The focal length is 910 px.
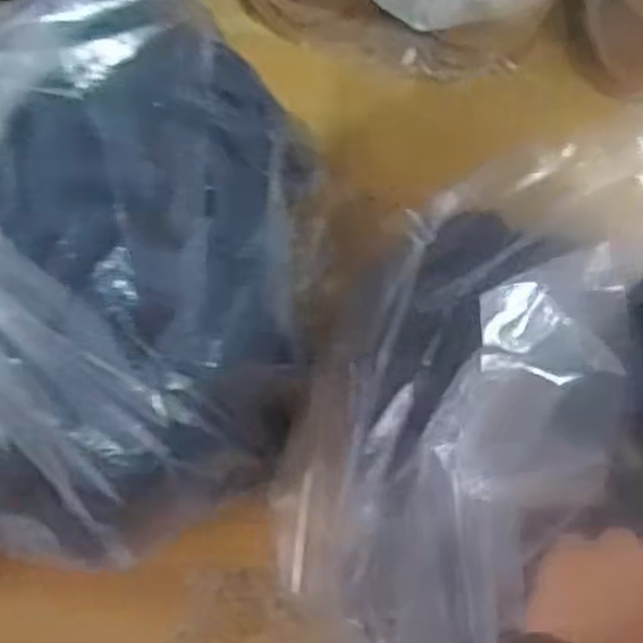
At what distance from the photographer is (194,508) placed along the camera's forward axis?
0.453 m

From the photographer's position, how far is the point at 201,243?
43.8cm

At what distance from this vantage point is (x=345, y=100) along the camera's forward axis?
0.605 meters

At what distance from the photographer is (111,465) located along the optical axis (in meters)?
0.411

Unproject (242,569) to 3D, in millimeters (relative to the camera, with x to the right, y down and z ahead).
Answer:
(-45, 142, 520)

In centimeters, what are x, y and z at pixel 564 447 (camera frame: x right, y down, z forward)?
(10.1, 5.2, 37.3)

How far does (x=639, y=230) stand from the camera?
440 mm

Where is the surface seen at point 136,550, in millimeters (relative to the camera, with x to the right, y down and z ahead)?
(-91, 114, 452)

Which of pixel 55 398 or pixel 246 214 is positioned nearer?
pixel 55 398

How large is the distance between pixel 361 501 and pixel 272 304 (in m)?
0.110

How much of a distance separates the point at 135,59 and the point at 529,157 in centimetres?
19.8

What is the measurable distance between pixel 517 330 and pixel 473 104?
29.9 centimetres

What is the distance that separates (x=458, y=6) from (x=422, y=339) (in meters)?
0.190

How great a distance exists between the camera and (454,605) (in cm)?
36.7

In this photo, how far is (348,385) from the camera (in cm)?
45.4

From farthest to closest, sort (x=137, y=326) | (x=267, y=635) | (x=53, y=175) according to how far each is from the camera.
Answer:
(x=267, y=635) → (x=53, y=175) → (x=137, y=326)

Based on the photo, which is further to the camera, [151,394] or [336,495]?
[336,495]

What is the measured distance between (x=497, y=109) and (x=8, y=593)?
1.402 ft

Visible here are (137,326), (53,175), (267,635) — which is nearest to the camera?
(137,326)

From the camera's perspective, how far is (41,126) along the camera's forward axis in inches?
17.54

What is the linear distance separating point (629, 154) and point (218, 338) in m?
0.220

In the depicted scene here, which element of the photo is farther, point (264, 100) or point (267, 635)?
point (267, 635)

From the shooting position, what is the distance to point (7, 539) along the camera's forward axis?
0.428 meters
